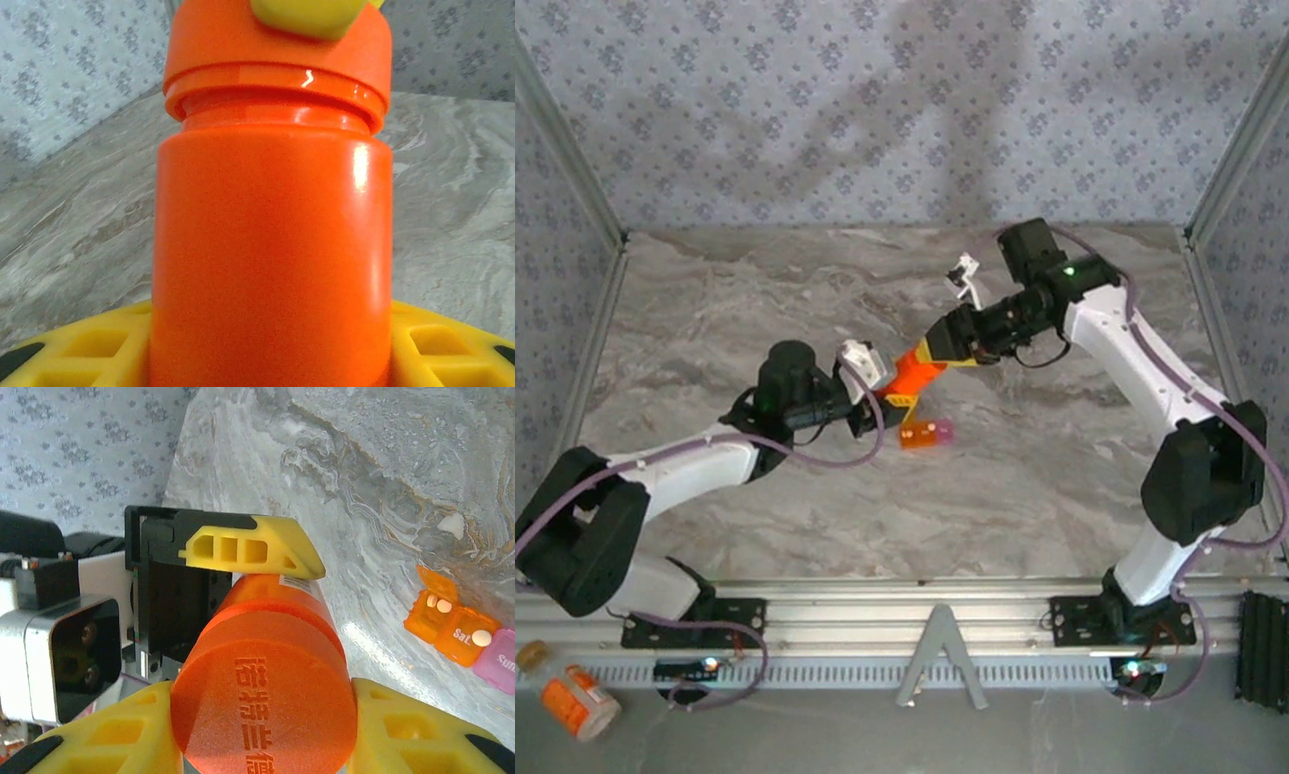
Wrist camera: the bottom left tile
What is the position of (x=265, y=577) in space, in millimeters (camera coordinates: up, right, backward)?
(1, 3, -129)

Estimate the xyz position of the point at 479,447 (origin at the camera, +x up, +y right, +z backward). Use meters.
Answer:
(0.103, 0.171, -0.241)

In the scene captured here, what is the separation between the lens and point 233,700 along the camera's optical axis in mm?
75

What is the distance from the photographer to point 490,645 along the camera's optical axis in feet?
0.710

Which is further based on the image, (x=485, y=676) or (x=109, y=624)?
(x=485, y=676)

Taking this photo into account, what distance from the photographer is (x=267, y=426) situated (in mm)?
421

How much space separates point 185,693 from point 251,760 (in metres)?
0.024

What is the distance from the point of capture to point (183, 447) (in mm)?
597

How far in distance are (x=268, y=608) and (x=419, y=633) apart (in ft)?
0.686

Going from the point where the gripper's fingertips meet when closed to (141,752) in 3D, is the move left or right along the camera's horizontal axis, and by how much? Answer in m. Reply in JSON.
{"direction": "left", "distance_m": 0.023}

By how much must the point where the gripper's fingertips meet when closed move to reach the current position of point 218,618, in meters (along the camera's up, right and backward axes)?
(0.024, -0.013, -0.003)

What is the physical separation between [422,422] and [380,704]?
11.10 inches

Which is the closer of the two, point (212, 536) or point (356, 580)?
point (212, 536)

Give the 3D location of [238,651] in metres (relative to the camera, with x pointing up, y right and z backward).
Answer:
(-0.016, -0.005, -0.072)

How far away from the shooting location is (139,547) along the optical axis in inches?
6.51

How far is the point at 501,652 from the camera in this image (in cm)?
21.2

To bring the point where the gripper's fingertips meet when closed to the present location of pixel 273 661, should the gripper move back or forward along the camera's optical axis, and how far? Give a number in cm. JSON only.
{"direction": "back", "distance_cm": 2.1}

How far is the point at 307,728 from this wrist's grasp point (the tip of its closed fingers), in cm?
2.1

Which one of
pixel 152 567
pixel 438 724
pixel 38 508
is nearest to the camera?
pixel 438 724

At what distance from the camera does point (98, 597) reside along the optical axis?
131 millimetres

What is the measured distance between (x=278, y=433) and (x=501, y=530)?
279 mm

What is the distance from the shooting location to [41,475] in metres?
0.578

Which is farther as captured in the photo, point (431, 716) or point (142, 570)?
point (142, 570)

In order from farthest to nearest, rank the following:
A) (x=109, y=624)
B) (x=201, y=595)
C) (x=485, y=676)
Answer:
1. (x=485, y=676)
2. (x=201, y=595)
3. (x=109, y=624)

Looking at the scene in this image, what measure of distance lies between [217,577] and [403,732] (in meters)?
0.148

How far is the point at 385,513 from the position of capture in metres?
0.298

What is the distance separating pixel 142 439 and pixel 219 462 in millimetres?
241
